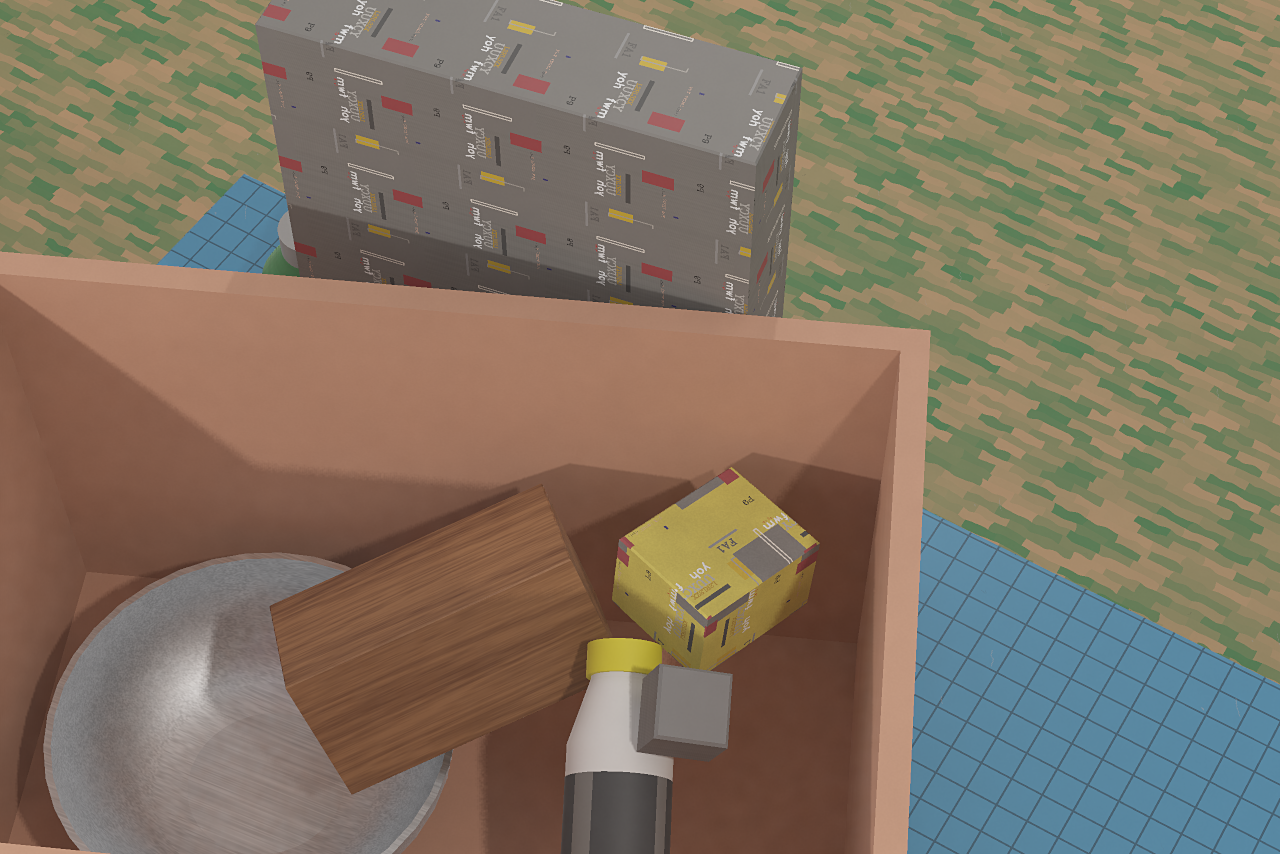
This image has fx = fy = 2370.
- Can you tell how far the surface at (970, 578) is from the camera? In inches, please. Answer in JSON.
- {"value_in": 43.4}
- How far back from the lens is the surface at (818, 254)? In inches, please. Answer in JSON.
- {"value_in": 79.4}
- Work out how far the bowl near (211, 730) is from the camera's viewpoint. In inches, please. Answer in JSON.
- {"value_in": 41.2}
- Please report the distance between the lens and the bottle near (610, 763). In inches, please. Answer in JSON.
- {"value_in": 35.9}
